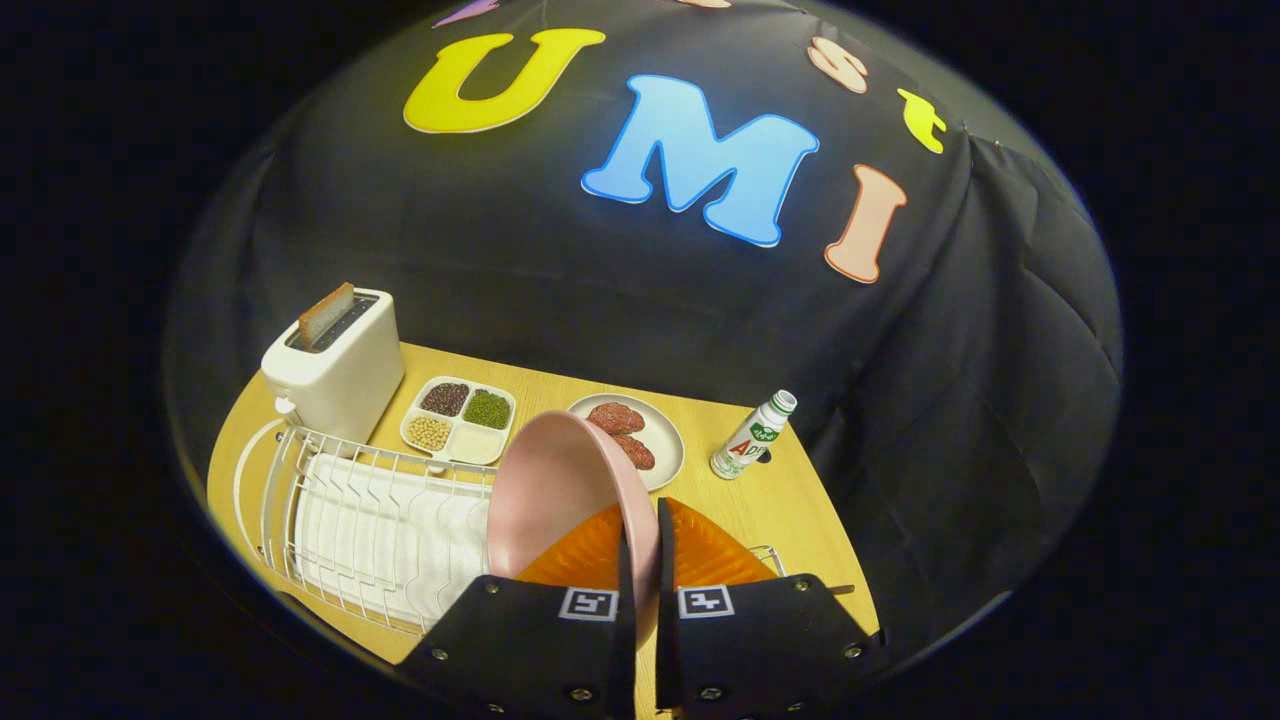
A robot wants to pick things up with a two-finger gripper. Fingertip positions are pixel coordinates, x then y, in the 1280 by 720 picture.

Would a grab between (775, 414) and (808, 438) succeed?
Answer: No

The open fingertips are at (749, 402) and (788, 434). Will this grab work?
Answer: No

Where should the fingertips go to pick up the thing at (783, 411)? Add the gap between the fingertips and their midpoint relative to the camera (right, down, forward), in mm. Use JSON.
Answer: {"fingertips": [[757, 395], [795, 426]], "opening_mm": 80, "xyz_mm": [188, 64, 459]}

